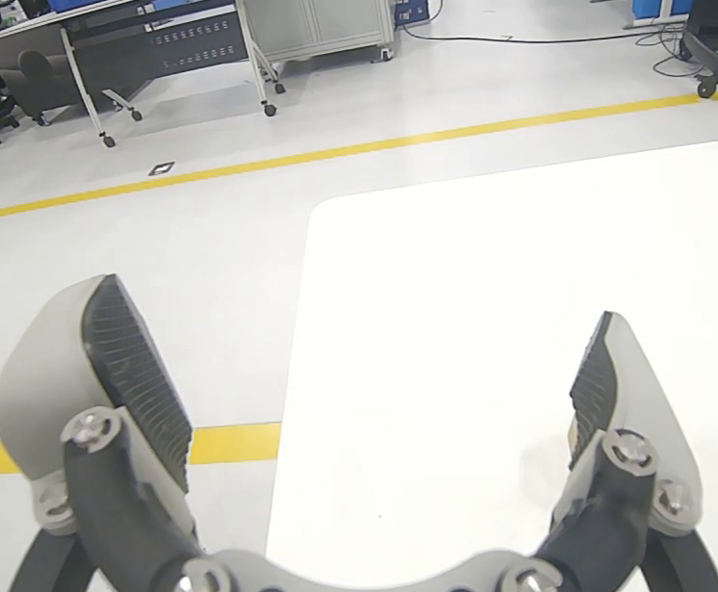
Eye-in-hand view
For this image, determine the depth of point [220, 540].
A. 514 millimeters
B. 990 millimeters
B
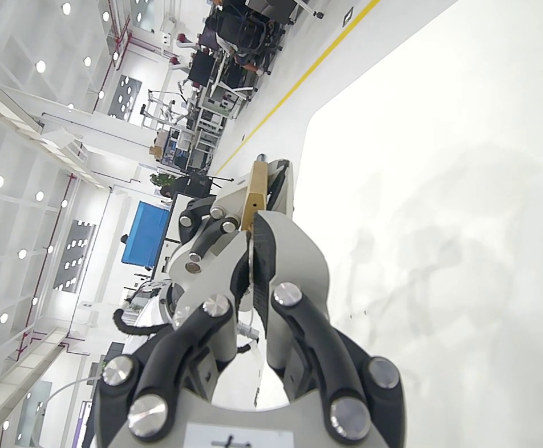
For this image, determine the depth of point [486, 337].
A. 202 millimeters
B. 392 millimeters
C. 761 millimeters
A
